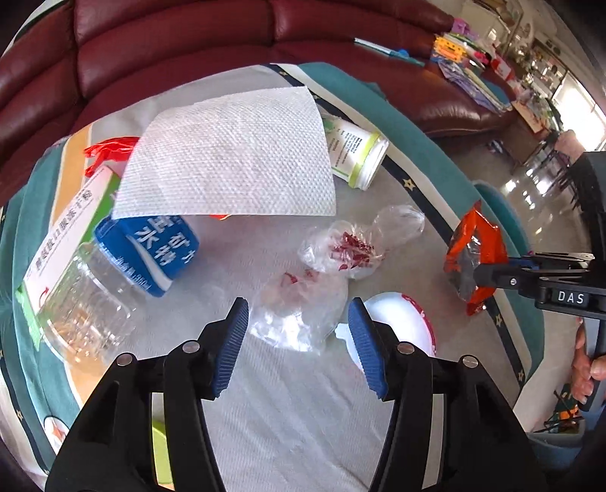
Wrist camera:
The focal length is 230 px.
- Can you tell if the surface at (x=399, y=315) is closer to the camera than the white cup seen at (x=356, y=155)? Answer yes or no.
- Yes.
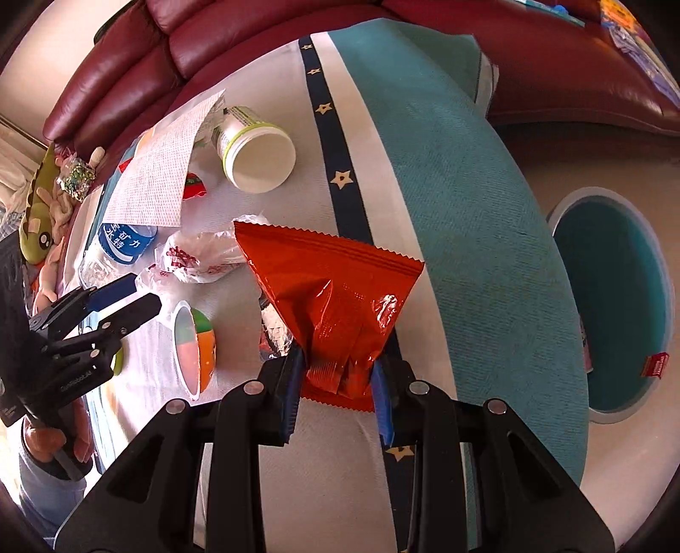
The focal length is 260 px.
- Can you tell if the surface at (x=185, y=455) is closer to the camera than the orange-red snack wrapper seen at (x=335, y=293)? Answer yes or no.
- Yes.
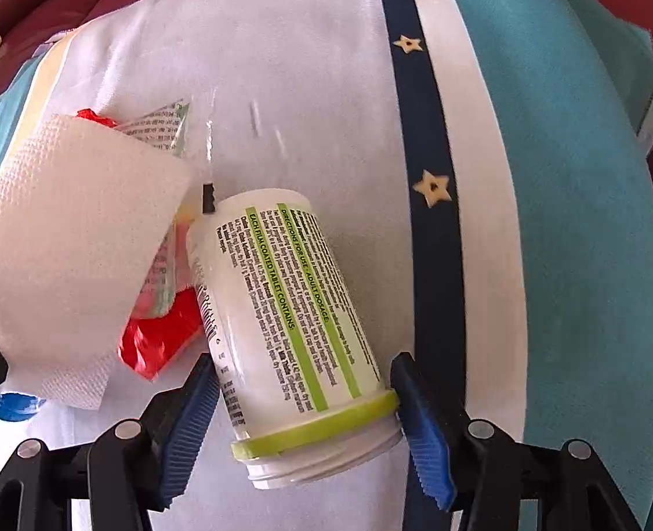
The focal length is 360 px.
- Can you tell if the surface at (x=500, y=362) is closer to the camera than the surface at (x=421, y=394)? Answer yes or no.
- No.
